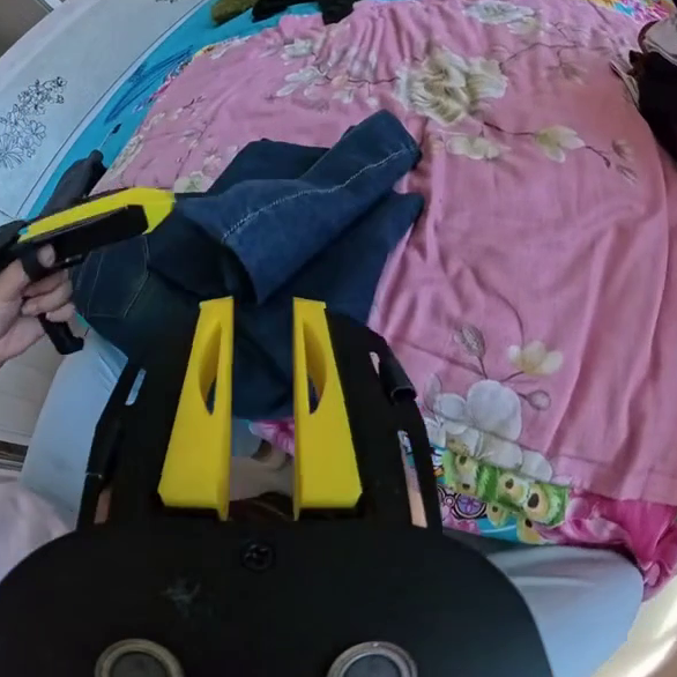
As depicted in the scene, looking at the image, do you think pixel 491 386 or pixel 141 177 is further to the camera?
pixel 141 177

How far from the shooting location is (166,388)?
75 millimetres

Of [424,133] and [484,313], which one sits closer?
[484,313]

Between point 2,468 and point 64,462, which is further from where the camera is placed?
point 2,468

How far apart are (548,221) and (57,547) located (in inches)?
13.70

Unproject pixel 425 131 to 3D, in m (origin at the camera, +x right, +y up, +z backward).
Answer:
(0.113, 0.234, -0.330)

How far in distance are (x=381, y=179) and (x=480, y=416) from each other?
221 mm

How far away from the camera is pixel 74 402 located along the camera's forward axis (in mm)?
348

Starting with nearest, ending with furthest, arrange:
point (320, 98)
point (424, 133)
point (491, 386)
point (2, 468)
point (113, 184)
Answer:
point (491, 386), point (424, 133), point (320, 98), point (113, 184), point (2, 468)

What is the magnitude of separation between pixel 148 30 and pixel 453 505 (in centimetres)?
183.3

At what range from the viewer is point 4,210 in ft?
2.211

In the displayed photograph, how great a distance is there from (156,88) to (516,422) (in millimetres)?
1252

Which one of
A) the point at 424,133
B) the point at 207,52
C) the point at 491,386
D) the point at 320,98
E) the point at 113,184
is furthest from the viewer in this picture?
the point at 207,52

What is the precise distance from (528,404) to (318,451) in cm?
21.8

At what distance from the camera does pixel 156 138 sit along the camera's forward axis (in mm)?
550

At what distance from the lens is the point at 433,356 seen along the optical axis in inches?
10.16

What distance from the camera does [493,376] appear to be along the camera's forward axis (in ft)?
0.790

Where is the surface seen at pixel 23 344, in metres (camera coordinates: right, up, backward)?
(-0.235, -0.012, -0.170)

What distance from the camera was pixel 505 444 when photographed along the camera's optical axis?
0.764 ft

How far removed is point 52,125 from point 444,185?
4.441 feet

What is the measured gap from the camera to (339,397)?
8.3 cm

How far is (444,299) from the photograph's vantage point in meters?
0.266

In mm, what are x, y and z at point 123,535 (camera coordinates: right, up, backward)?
(-35, -36, -43)
